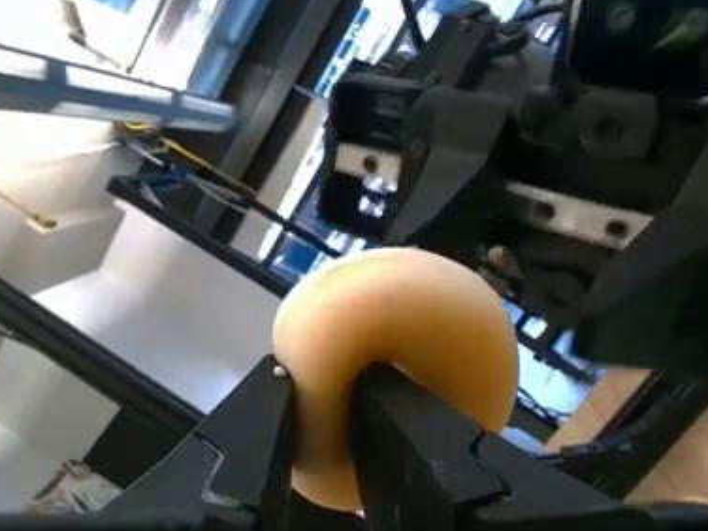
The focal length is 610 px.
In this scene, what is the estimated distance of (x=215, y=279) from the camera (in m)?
4.157

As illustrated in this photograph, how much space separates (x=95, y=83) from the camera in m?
2.430

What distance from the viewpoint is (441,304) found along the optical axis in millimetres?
103

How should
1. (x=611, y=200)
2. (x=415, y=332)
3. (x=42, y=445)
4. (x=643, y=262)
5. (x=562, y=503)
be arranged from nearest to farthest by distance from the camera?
(x=562, y=503), (x=415, y=332), (x=643, y=262), (x=611, y=200), (x=42, y=445)

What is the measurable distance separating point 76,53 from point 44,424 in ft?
8.068

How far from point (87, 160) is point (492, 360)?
14.200 ft

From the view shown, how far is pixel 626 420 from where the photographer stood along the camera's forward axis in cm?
63.5

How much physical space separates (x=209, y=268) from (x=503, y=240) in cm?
409.0

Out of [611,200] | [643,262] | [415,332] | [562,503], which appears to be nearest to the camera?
[562,503]

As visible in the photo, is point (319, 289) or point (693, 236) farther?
point (693, 236)

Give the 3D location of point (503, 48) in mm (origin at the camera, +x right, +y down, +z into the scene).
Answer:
(57, -85, 251)

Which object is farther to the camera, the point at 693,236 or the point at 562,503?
the point at 693,236

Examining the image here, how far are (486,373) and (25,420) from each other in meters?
4.614

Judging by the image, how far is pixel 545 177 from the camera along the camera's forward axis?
0.654 ft

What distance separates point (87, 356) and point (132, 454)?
9.141ft

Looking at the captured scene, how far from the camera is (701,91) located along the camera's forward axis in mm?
186

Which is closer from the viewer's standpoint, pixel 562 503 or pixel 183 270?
pixel 562 503

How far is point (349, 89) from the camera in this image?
0.721ft

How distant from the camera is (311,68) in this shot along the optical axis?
4.400 meters

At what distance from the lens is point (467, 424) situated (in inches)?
3.16

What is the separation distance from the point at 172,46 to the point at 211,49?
0.271 metres

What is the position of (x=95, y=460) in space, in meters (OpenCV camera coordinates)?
(-1.404, 1.058, 3.144)

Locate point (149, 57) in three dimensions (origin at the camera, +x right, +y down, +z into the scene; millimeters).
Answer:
(-1247, -1270, 3629)
